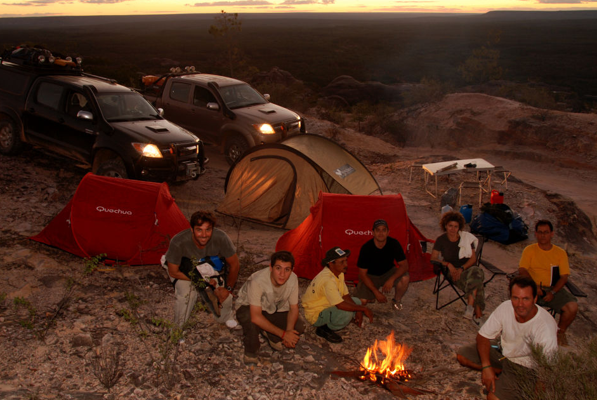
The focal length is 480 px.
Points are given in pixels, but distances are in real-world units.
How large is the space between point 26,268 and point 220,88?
672 cm

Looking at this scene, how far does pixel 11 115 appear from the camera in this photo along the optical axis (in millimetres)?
9607

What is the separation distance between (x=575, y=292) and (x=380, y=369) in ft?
9.25

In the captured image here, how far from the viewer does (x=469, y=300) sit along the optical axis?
574 centimetres

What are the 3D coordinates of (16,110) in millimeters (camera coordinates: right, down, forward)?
(-5554, -1766, 9537)

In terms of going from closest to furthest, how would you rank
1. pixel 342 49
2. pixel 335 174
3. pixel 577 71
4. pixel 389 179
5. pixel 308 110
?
1. pixel 335 174
2. pixel 389 179
3. pixel 308 110
4. pixel 577 71
5. pixel 342 49

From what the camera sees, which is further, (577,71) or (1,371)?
(577,71)

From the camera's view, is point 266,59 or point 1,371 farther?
point 266,59

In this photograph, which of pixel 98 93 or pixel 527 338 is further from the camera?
pixel 98 93

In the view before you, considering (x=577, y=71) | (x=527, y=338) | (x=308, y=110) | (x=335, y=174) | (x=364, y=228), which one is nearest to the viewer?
(x=527, y=338)

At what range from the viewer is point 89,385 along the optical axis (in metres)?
4.04

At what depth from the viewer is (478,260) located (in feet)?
21.2

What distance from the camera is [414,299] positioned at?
6249 millimetres

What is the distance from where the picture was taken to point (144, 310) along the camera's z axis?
18.0 ft

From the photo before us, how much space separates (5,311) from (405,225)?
4861 mm

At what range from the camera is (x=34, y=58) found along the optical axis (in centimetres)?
958

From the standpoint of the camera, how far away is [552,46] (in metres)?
58.2

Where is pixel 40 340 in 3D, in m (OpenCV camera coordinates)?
(-2.48, 1.36, 4.67)

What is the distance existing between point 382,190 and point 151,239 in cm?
628

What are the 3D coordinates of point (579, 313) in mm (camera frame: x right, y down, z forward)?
(3638, 1466, 6256)

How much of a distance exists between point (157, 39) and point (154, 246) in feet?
233

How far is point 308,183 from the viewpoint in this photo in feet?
27.5

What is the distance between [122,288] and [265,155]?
3.62 meters
